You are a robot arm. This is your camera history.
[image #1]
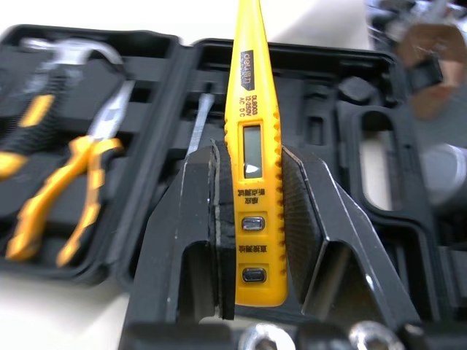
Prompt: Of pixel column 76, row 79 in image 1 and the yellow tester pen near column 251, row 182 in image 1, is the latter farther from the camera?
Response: Nope

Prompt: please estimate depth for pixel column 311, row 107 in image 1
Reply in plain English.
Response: Its depth is about 0.251 meters.

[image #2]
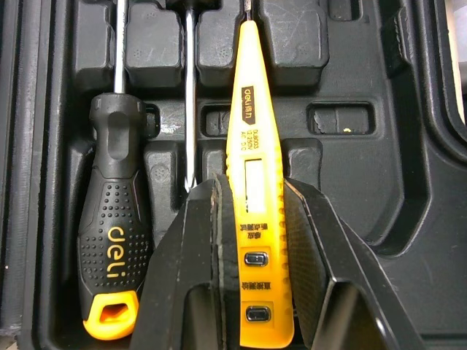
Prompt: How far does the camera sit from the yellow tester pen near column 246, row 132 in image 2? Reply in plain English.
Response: The yellow tester pen near column 246, row 132 in image 2 sits about 0.098 meters away.

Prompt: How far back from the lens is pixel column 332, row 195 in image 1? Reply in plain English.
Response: 0.064 meters or so.

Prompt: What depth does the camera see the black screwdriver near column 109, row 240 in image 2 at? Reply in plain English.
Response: 0.095 meters from the camera.

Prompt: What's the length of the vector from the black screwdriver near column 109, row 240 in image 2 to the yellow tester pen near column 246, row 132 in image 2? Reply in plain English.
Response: It's about 0.059 meters.

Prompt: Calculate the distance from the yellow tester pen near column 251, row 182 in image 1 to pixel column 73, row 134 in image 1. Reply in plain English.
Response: Straight line: 0.209 meters.

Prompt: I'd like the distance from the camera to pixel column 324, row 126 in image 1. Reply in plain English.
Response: Approximately 0.244 meters.

